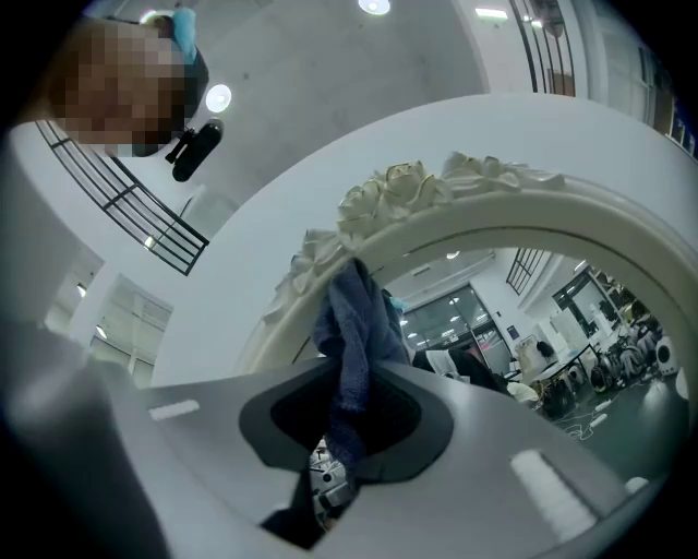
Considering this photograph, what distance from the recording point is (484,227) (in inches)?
4.70

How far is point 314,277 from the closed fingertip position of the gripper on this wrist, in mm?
68

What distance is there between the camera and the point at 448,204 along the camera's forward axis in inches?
4.61

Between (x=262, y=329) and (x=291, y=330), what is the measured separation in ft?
0.110

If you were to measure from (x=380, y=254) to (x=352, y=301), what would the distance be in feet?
0.178

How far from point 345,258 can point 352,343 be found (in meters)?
0.071

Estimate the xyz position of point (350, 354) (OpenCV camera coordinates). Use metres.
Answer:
(-0.001, 0.047, 0.095)

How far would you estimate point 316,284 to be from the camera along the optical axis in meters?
0.141

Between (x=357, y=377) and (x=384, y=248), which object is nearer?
(x=357, y=377)

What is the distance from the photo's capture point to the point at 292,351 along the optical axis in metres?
0.139

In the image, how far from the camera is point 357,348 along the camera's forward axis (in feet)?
0.315

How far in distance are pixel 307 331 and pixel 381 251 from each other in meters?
0.097

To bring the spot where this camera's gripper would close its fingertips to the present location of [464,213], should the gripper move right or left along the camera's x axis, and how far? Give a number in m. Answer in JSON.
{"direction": "right", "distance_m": 0.100}

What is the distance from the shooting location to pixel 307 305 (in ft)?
0.459

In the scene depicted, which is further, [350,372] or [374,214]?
[374,214]

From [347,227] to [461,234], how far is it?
0.341 feet

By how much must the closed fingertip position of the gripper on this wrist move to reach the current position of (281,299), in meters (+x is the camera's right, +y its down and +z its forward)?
(-0.059, -0.031, 0.040)

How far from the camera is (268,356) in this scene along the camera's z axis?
0.425ft

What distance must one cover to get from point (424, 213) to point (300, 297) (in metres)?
0.127

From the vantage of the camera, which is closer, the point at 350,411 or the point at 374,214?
the point at 350,411

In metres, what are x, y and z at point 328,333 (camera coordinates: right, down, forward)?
(-0.015, 0.037, 0.102)

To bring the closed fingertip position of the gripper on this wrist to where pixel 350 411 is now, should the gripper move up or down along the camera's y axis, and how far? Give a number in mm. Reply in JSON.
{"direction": "down", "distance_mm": 25}

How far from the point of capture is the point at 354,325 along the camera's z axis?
0.101 m

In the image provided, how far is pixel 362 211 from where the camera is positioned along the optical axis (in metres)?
0.139

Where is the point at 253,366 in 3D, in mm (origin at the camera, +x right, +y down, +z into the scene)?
(-90, 82, 126)
